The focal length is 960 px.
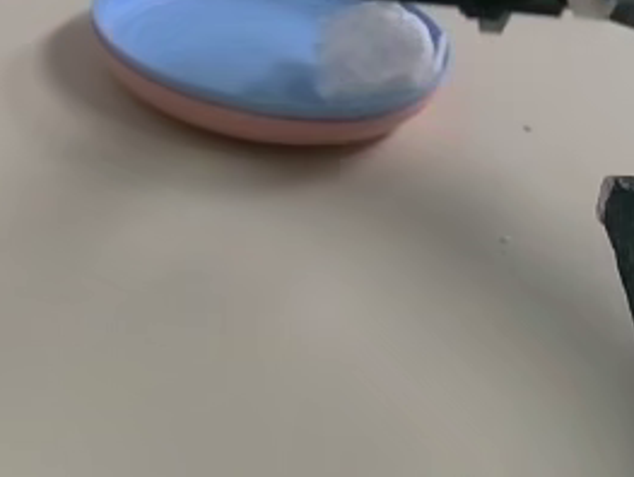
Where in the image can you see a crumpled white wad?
(374, 44)

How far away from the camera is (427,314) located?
370 millimetres

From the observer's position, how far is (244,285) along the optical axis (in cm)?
36.6

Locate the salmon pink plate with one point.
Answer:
[247,99]

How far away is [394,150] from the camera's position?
46.9cm

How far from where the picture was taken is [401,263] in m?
0.392

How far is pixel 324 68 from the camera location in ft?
1.559

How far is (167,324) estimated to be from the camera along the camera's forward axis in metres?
0.340

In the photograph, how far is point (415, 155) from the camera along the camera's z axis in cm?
46.8

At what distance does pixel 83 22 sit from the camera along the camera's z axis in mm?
534
